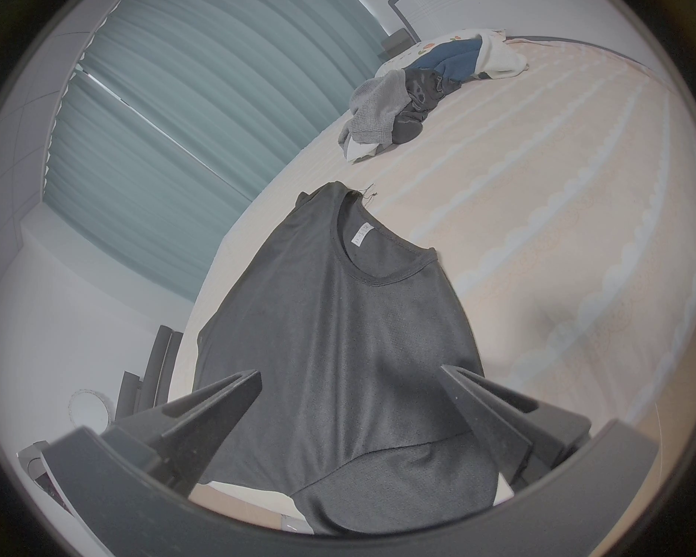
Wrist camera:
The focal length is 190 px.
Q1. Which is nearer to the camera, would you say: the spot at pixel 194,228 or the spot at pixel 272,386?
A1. The spot at pixel 272,386, I think.

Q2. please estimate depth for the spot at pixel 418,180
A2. 0.228 meters.

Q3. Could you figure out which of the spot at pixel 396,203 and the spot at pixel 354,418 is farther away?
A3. The spot at pixel 396,203 is further.

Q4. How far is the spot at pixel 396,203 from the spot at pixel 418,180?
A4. I'd say 0.045 meters.

